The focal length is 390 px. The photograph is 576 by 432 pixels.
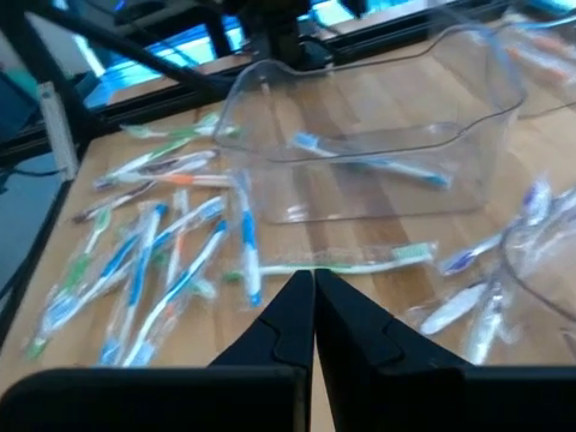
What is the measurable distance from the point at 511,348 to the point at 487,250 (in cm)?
8.2

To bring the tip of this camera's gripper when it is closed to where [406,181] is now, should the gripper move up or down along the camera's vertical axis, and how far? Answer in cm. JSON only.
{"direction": "up", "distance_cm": 5.3}

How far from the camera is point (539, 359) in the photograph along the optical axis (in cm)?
25.0

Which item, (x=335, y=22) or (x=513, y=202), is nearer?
(x=513, y=202)

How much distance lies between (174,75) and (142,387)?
629 millimetres

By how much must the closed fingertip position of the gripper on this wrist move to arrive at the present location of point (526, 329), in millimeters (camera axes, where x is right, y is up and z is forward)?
(153, -58, 155)

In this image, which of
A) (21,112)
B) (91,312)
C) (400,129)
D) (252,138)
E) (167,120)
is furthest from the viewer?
(21,112)

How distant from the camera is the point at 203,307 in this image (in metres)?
0.343

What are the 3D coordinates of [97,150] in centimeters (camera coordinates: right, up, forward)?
(-30.0, 10.3, 60.4)

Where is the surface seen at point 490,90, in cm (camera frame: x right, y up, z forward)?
(24.7, 15.3, 47.6)

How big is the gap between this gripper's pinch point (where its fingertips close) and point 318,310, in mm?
26

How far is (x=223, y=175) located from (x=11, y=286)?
10.45 inches

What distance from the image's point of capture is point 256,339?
0.065 metres

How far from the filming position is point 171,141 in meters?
0.559

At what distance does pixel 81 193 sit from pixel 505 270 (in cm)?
50.7

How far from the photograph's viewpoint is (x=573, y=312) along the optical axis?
0.266 meters

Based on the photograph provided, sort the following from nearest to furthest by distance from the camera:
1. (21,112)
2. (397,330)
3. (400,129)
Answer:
(397,330) → (400,129) → (21,112)

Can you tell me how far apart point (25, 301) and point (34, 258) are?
0.216 feet

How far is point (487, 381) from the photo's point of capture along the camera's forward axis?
0.113 feet

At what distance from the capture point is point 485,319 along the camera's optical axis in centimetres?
26.2

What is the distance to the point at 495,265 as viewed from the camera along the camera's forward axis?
300 millimetres

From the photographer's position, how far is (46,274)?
0.424m

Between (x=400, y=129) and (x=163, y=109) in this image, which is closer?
(x=400, y=129)

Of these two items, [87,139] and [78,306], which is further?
[87,139]

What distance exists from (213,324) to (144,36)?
768mm

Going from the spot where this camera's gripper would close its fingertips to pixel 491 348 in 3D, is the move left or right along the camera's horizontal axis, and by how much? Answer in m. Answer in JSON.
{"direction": "right", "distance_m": 0.123}

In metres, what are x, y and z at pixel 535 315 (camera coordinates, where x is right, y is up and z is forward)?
(0.171, -0.069, 0.270)
